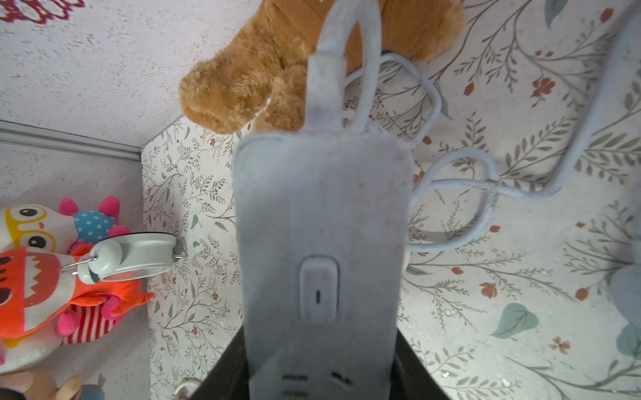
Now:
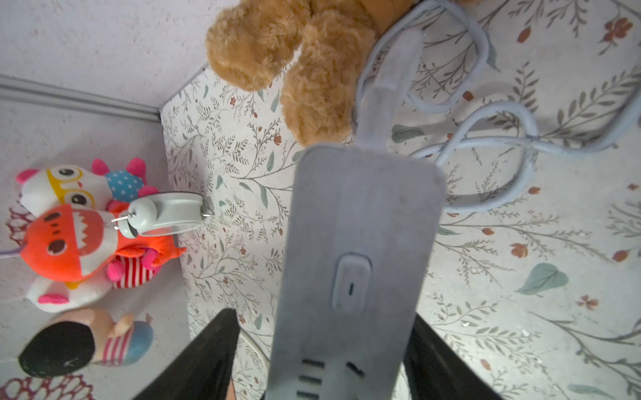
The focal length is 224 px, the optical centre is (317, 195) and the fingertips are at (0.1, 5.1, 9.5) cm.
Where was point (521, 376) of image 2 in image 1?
out of view
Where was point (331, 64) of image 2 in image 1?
[295, 112]
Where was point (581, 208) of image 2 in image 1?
[539, 245]
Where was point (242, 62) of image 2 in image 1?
[213, 108]
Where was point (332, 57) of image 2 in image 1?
[297, 106]
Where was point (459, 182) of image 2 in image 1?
[426, 221]
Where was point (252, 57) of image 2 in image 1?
[224, 103]
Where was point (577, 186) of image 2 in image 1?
[532, 224]
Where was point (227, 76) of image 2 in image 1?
[198, 120]
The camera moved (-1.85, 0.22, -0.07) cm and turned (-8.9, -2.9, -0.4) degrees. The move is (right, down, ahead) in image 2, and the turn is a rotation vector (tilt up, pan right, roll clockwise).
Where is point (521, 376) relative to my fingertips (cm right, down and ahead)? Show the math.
Same point in image 1: out of view, so can't triangulate
Estimated depth ≈ 19.3 cm
Right of the camera ≈ 17.6 cm
Down from the camera ≈ 14.6 cm
Offset = (right, down, depth) - fingertips = (17.6, 14.6, 19.3) - (0.1, 5.1, 9.5) = (17.5, 9.5, 9.8) cm
Would the fingertips close on that exact spot? no
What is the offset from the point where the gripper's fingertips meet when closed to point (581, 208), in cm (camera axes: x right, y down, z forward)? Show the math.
Same point in image 1: (539, 245)
Lens distortion: small
Corrected for the turn = (539, 245) rotated by (8.9, 2.9, 0.4) degrees = (557, 213)
Parallax in x = 557 - 581 = -24 px
Pixels from centre = 557 - 317 = 240 px
Depth = (focal length * move right - pixels from centre * move ahead) / parallax = (224 * (-1.85) - 240 * (-0.07)) / (-24) = (-414.4 - (-16.8)) / (-24) = -397.6 / (-24) = 16.6 cm
Right of the camera = (x - centre x) * depth / focal length = (581 - 317) * 16.6 / 224 = 19.6 cm
Down from the camera = (y - centre y) * depth / focal length = (208 - 195) * 16.6 / 224 = 1.0 cm
Offset = (right, down, depth) - fingertips = (19.6, 1.0, 16.6) - (0.1, 5.1, 9.5) = (19.5, -4.1, 7.1) cm
Would the fingertips close on that exact spot? no
